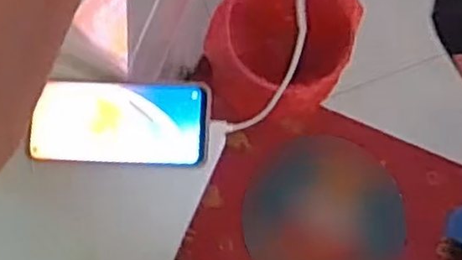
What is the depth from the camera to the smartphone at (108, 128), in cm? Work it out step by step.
Edge pixels: (30, 124), (207, 126)
Real size across the line of sight ≈ 15.8 cm
Size in the image = √((207 - 30)² + (126 - 124)²) = 177 px
Focal length ≈ 650 px
Depth = focal length · real size / size in the image = 650 · 15.8 / 177 = 58.0 cm
